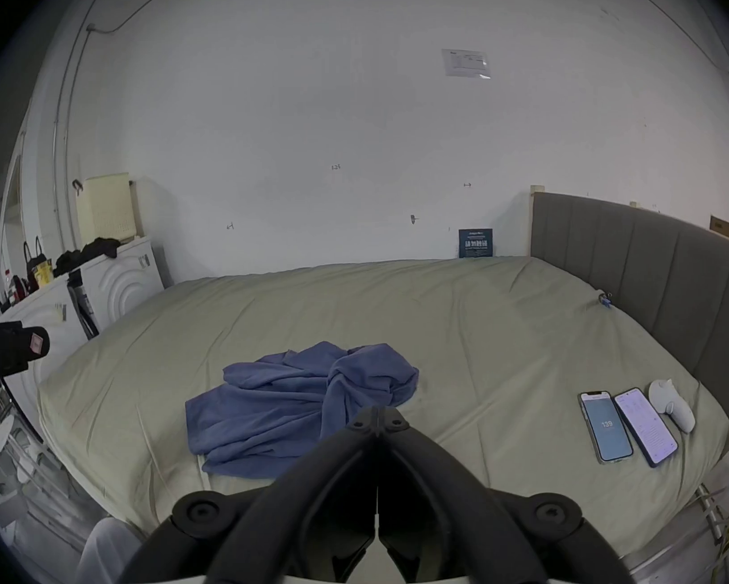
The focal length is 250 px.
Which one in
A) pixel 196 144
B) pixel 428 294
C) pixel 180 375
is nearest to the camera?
pixel 180 375

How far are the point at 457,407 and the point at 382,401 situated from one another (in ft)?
0.399

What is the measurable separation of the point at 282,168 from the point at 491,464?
134.4cm

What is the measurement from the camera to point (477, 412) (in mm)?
342

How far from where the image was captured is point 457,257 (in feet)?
3.960

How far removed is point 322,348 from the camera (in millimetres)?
534

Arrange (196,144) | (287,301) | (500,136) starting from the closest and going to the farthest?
(287,301), (500,136), (196,144)

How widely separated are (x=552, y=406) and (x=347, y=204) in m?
1.124

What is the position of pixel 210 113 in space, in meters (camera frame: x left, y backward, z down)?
(0.871, -1.024, -0.996)

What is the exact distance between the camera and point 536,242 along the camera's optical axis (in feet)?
3.154

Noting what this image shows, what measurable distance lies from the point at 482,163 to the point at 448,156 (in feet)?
0.551

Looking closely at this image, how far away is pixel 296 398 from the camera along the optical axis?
399 millimetres

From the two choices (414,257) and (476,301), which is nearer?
(476,301)

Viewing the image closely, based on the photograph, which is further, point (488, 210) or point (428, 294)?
point (488, 210)

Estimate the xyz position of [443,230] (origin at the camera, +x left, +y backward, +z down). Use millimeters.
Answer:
(-382, -1170, -299)

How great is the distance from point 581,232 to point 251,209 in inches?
57.91

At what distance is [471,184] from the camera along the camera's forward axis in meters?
1.064

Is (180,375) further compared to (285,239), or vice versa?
(285,239)

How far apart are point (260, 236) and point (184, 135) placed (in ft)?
2.766

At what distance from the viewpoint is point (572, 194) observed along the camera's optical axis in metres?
0.977

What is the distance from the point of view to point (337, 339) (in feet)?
1.899

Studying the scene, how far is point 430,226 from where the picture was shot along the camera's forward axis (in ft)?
3.838

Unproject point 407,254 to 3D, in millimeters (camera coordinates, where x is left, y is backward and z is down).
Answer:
(-210, -1235, -186)
